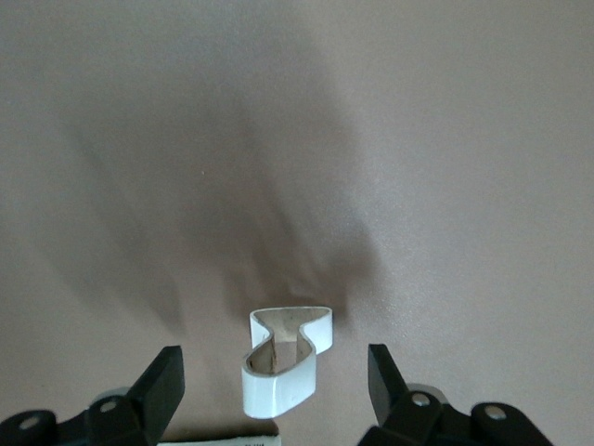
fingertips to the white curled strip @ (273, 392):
0.038 m.
